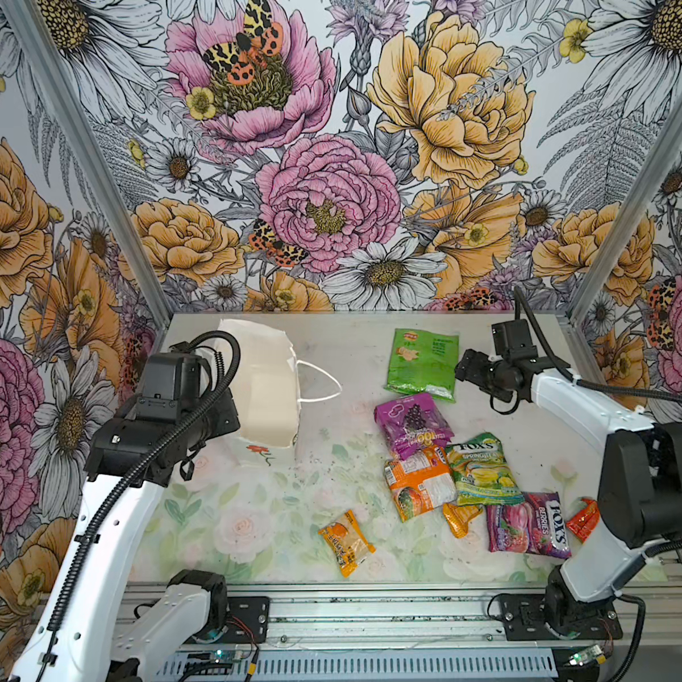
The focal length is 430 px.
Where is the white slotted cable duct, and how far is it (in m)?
(512, 666), 0.719 m
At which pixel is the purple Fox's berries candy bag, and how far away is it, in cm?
(537, 524), 83.0 cm
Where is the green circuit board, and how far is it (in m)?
(594, 653), 0.725 m
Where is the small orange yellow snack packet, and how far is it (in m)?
(344, 537), 0.831 m
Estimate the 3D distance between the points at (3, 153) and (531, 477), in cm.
113.3
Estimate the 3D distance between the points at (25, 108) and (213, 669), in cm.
100.6
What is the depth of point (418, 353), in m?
1.127
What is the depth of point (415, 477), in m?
0.894
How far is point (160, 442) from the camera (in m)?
0.436
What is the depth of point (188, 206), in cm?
99.8
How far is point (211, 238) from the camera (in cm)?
107.2
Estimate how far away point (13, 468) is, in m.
0.712
